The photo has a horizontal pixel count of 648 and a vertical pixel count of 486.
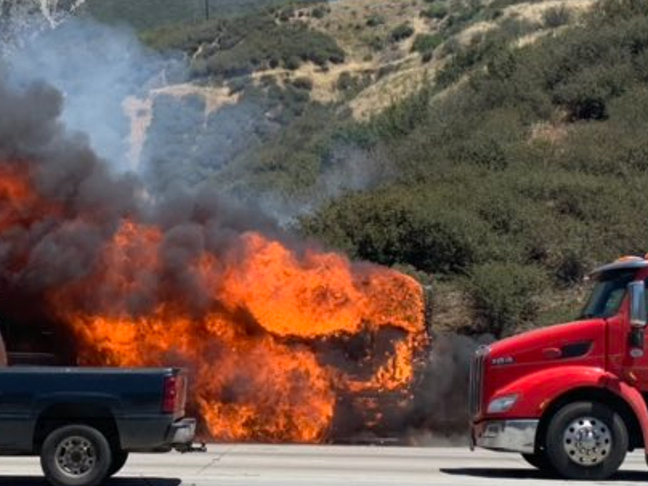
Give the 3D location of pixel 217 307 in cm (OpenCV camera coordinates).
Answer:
(-179, 108, 2289)

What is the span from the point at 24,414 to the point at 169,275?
897cm

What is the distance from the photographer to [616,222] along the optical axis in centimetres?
3697

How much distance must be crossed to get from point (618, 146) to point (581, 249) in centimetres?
855

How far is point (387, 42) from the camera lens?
7398 centimetres

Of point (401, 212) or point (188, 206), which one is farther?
point (401, 212)

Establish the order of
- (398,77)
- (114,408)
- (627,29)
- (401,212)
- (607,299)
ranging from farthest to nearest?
(398,77), (627,29), (401,212), (607,299), (114,408)

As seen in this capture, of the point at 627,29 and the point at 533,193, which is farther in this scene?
the point at 627,29

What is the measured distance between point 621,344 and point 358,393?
747 cm

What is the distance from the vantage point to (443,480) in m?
16.2

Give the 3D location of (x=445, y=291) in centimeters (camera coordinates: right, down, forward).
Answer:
(287, 114, 3215)

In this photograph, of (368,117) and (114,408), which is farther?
(368,117)

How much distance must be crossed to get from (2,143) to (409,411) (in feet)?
28.0

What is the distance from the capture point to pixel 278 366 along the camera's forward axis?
22773 mm

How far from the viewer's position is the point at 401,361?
2311 centimetres

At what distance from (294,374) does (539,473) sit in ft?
21.1

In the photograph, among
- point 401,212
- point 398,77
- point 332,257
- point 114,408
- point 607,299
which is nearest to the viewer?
point 114,408

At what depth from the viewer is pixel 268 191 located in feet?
148

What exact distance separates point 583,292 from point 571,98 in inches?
615

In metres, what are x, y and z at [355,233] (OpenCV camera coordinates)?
(0.78, -0.24, 34.10)

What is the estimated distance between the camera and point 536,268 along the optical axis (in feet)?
110

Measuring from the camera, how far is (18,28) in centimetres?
6922

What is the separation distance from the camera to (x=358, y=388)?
23144mm
